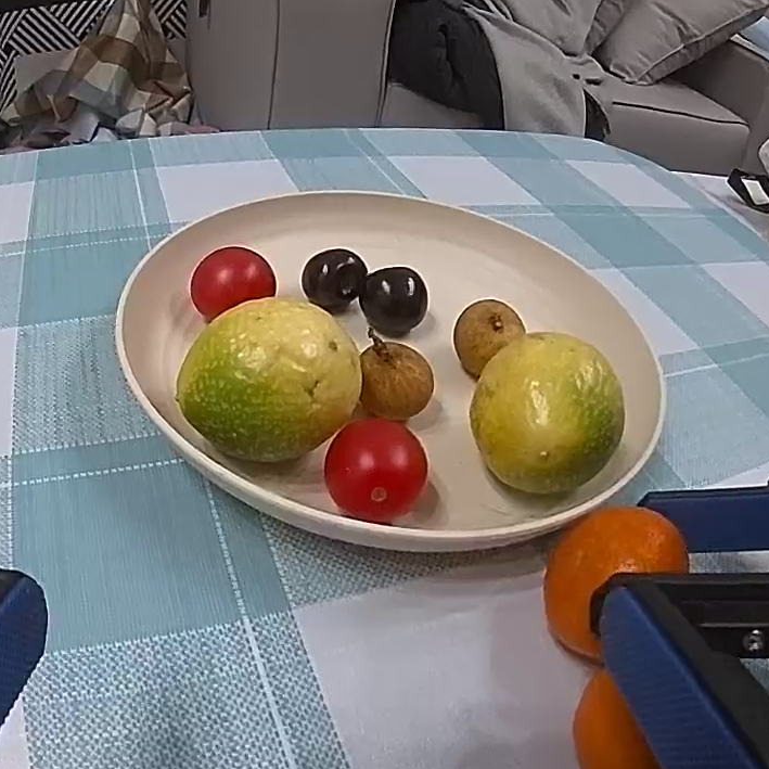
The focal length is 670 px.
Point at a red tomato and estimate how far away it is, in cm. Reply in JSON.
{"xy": [373, 470], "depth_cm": 17.2}
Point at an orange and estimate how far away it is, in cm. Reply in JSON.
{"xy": [620, 538], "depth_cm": 14.9}
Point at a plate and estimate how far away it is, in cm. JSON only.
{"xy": [470, 259], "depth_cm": 29.7}
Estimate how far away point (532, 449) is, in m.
0.173
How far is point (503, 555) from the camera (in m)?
0.188
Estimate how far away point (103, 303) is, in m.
0.266
